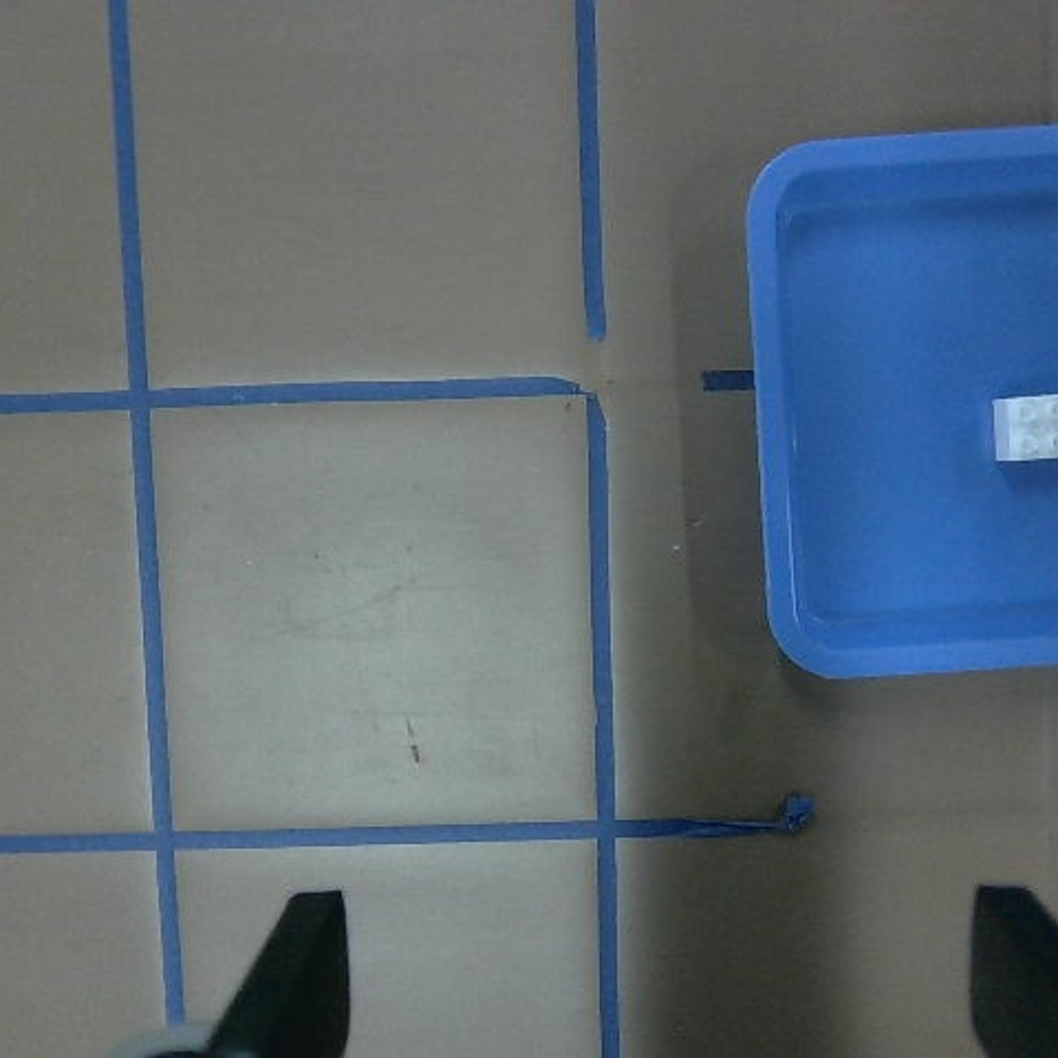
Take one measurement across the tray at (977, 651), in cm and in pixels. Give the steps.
True span ≈ 26.4 cm
Edge pixels: (1009, 128), (1039, 662)
Apparent span = √((1039 − 1009)² + (662 − 128)²) = 535 px
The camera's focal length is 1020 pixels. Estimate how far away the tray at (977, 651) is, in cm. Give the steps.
Depth = focal length × true span ÷ apparent span = 1020 × 26.4 ÷ 535 = 50.3 cm
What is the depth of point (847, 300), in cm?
53.2
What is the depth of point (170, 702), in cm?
55.1
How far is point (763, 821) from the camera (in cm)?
55.2
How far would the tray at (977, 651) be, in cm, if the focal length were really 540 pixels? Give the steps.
Depth = focal length × true span ÷ apparent span = 540 × 26.4 ÷ 535 = 26.6 cm
